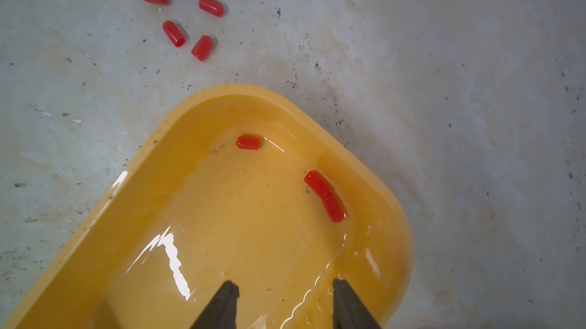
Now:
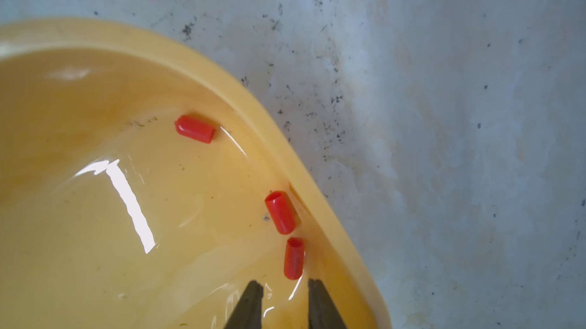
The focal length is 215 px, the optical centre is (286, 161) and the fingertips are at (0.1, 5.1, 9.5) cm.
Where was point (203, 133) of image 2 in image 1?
[253, 144]
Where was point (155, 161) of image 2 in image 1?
[228, 172]
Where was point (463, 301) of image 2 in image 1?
[485, 277]
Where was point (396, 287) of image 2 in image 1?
[416, 264]
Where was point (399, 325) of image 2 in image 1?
[428, 303]
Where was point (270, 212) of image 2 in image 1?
[309, 185]
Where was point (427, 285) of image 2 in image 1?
[445, 262]
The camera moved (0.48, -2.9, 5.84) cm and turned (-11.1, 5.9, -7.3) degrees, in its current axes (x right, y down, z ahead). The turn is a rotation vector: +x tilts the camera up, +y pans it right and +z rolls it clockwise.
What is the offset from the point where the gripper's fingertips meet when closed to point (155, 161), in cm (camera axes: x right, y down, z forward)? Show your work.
In image 1: (228, 172)
Lens distortion: small
Without the rotation = (228, 172) rotated by (11.1, -5.9, 7.3) degrees = (204, 121)
Shift in x = 204 - 155 = 49 px
Pixels from centre = 204 - 286 = -82 px
Depth = (focal length * move right - pixels from centre * move ahead) / shift = (215 * 0.48 - (-82) * 5.84) / 49 = (103.2 - (-478.88)) / 49 = 582.08 / 49 = 11.9 cm
Right of the camera = (x - centre x) * depth / focal length = (155 - 286) * 11.9 / 215 = -7.3 cm
Down from the camera = (y - centre y) * depth / focal length = (161 - 161) * 11.9 / 215 = 0.0 cm
Offset = (right, down, depth) - fingertips = (-7.3, 0.0, 11.9) - (0.1, 5.1, 9.5) = (-7.4, -5.1, 2.4) cm
If I closed now, would that point be between the fingertips? no
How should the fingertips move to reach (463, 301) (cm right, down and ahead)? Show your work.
In image 1: (485, 277)
Lens distortion: small
Without the rotation = (485, 277) rotated by (11.1, -5.9, 7.3) degrees = (423, 240)
Shift in y = 240 - 301 = -61 px
Pixels from centre = 240 - 161 = 79 px
Depth = (focal length * move down - pixels from centre * move ahead) / shift = (215 * (-2.9) - 79 * 5.84) / (-61) = (-623.5 - 461.36) / (-61) = -1084.86 / (-61) = 17.8 cm
Right of the camera ~ 14.8 cm
Down from the camera ~ 10.8 cm
Offset = (right, down, depth) - fingertips = (14.8, 10.8, 17.8) - (0.1, 5.1, 9.5) = (14.7, 5.7, 8.3) cm
If I closed now, would that point be between the fingertips? no
